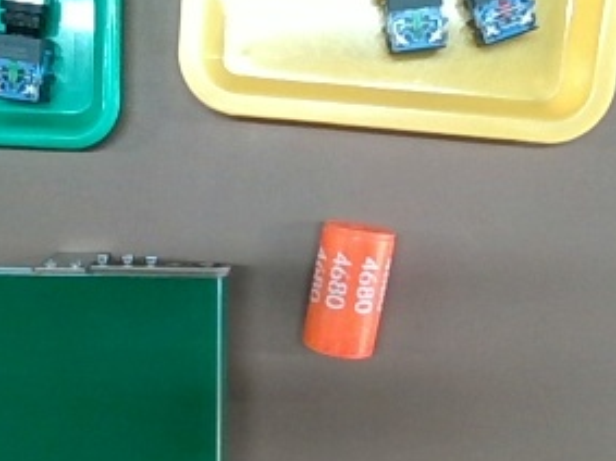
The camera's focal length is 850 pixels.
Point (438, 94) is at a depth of 54 cm.
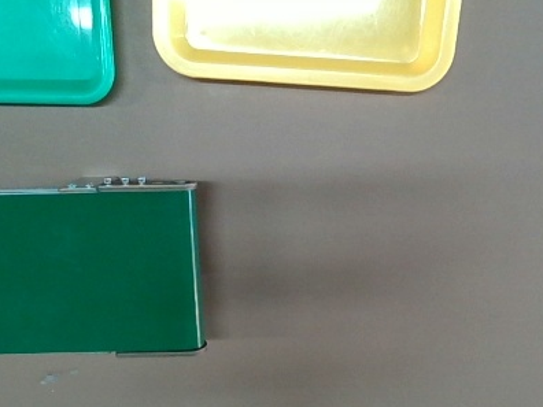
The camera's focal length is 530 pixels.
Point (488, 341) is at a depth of 56 cm.
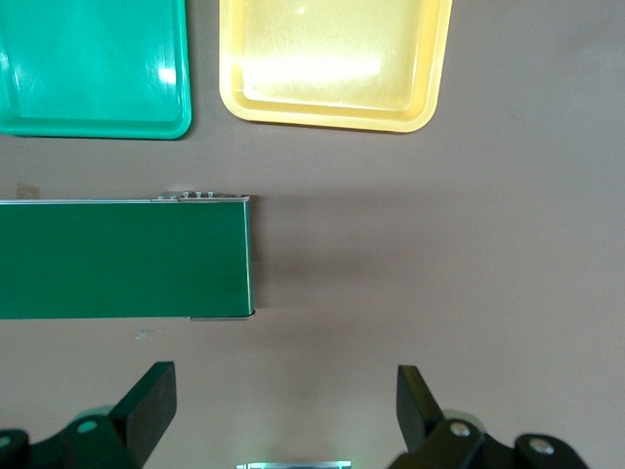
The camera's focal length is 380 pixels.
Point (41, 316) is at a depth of 48 cm.
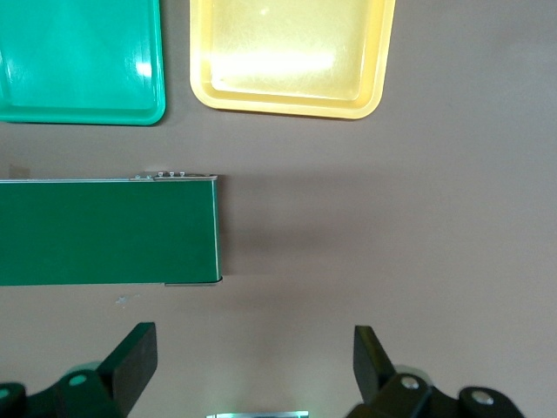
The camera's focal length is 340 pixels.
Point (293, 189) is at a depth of 53 cm.
